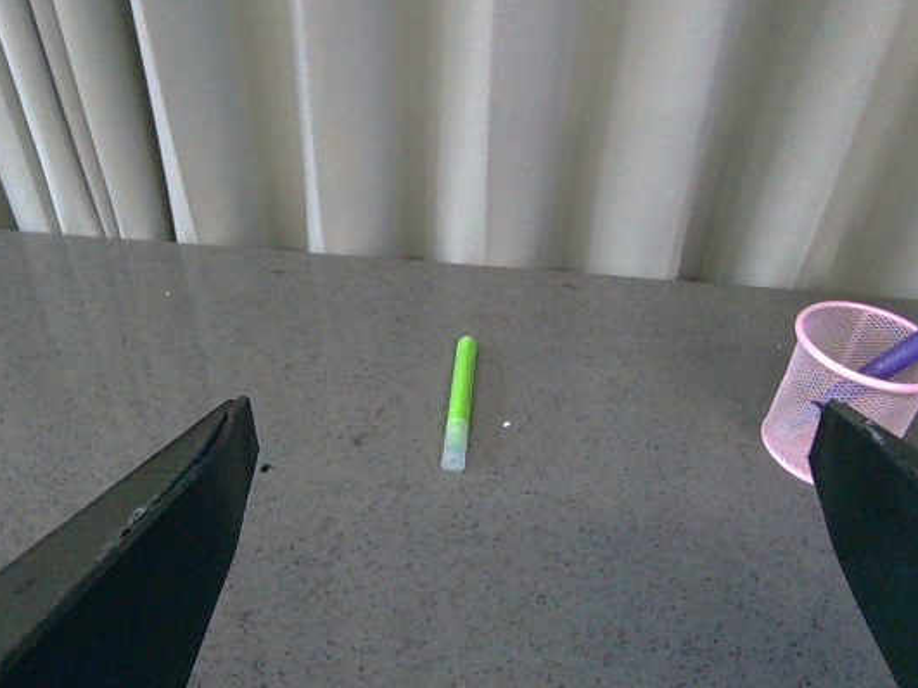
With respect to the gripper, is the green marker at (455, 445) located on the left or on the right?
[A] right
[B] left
[B] left
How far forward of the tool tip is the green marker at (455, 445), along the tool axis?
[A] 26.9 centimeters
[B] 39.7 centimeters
[A] 26.9 centimeters
